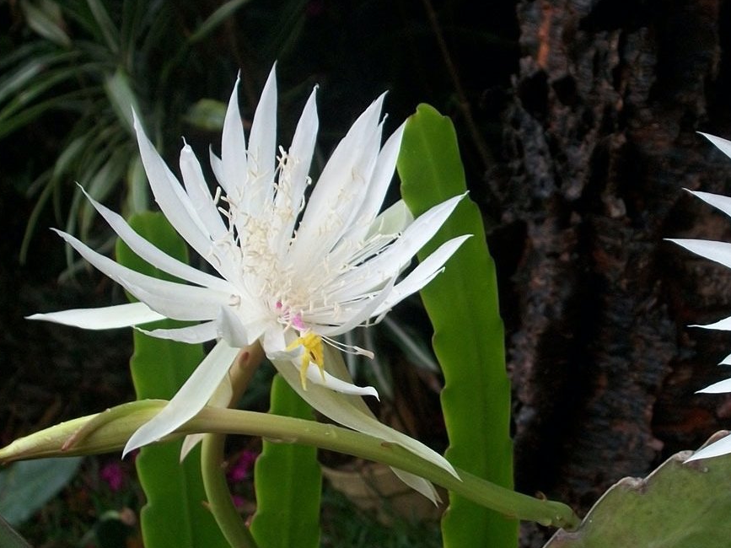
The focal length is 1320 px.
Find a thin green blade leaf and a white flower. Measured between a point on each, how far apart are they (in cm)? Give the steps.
Thin green blade leaf: at (462, 360), depth ≈ 49.5 cm
White flower: at (275, 258), depth ≈ 43.7 cm
Offset across the image ≈ 7.1 cm
Depth offset = 49.5 - 43.7 = 5.8 cm
Distance = √(offset across the image² + depth offset²) = √(7.1² + 5.8²) = 9.2 cm
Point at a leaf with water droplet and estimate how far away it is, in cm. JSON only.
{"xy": [664, 531], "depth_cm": 42.8}
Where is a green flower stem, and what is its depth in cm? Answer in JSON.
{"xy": [292, 435], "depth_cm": 40.1}
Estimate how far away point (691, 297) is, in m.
0.573
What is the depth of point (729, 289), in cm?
56.8
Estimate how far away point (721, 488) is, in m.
0.422
